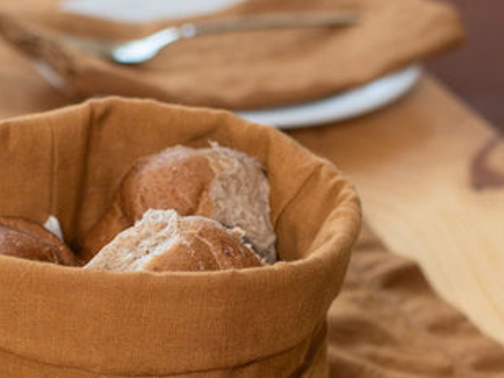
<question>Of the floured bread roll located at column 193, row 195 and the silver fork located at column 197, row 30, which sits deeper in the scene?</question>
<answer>The silver fork is more distant.</answer>
